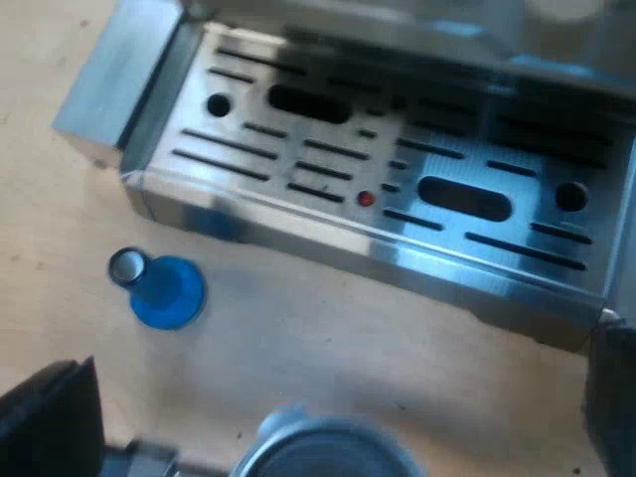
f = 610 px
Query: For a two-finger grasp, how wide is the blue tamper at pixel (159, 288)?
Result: 4.6cm
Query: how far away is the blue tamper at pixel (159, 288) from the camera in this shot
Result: 37.1cm
